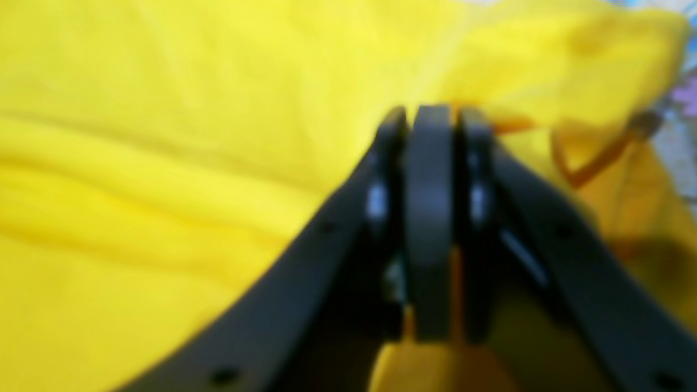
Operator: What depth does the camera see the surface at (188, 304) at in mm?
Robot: 158 millimetres.
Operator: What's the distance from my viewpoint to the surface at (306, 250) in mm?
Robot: 82 millimetres.
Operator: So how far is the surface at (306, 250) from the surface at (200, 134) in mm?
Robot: 93 millimetres.
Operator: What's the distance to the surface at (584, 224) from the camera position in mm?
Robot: 79 millimetres.
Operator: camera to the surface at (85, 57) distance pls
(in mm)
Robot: 174 millimetres.
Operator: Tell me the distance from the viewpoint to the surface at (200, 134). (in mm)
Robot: 165 millimetres.
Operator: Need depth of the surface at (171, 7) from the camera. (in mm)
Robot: 169 millimetres.
